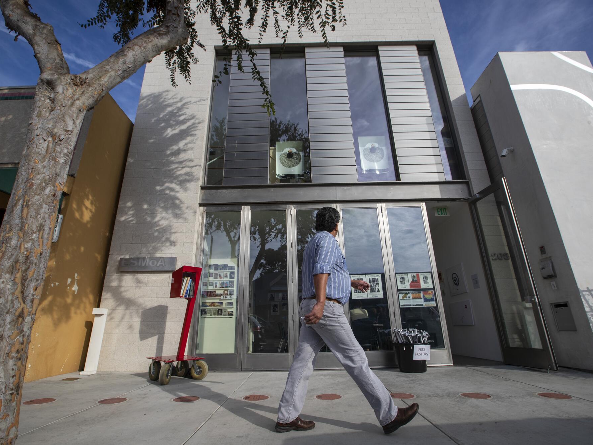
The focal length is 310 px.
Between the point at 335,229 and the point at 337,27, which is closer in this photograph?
the point at 335,229

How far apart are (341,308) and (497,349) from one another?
181 inches

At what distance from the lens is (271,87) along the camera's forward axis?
22.3 feet

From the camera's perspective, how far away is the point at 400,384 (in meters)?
3.53

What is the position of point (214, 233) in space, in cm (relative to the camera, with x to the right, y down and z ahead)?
(-148, 20, 555)

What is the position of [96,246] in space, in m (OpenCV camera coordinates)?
(-3.37, 0.40, 5.15)

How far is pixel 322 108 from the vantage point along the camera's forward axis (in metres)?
6.52

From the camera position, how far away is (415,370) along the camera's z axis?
4352 millimetres

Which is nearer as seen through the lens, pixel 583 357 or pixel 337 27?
pixel 583 357

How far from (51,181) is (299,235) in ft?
12.8

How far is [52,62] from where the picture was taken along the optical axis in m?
2.36

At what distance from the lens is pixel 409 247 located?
5.45 meters

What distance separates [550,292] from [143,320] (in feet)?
20.4

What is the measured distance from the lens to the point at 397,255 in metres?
5.38

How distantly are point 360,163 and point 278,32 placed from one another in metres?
3.74

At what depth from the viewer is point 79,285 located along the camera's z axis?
469cm

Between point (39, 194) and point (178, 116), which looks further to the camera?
point (178, 116)

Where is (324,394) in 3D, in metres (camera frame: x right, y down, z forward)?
(0.28, 1.70, 3.09)

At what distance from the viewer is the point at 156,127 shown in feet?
20.4

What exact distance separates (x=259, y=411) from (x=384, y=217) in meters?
3.99

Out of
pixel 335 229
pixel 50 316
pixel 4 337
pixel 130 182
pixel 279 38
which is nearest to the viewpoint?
pixel 4 337

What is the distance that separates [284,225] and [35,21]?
398 centimetres

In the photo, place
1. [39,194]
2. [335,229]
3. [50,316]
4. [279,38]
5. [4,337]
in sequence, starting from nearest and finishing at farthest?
[4,337], [39,194], [335,229], [50,316], [279,38]
